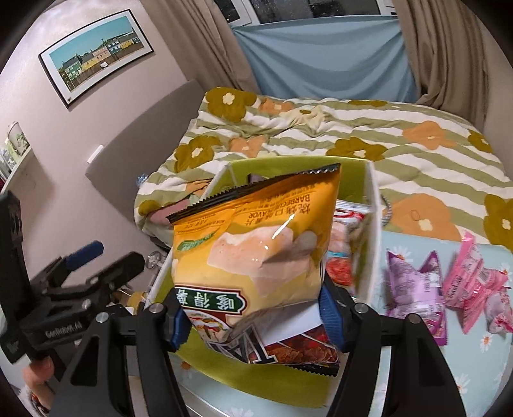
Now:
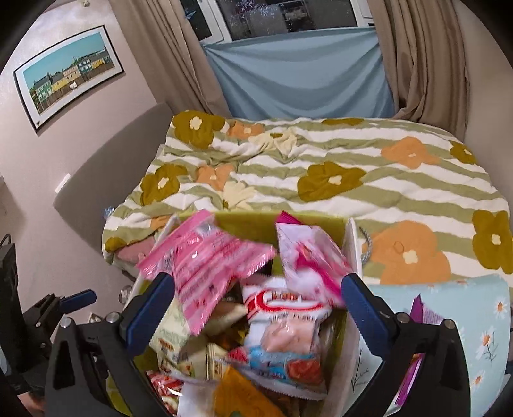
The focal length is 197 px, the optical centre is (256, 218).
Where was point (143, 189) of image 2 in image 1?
[177, 158]
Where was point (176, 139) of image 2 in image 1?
[209, 113]
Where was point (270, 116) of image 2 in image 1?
[298, 95]
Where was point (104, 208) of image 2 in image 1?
[137, 176]
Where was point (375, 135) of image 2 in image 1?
[397, 117]
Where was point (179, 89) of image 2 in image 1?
[209, 68]
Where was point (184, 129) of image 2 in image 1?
[217, 103]
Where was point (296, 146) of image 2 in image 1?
[324, 122]
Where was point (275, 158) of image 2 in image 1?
[305, 132]
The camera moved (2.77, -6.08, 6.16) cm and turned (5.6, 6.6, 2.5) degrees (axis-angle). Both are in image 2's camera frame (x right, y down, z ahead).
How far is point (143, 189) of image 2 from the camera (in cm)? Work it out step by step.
Match in image 1: (177, 158)
Lens distortion: too large to triangulate
Depth by eye ≈ 87.3 cm
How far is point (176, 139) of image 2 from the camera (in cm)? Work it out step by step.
Match in image 1: (209, 113)
Lens distortion: too large to triangulate
Depth by eye ≈ 98.5 cm
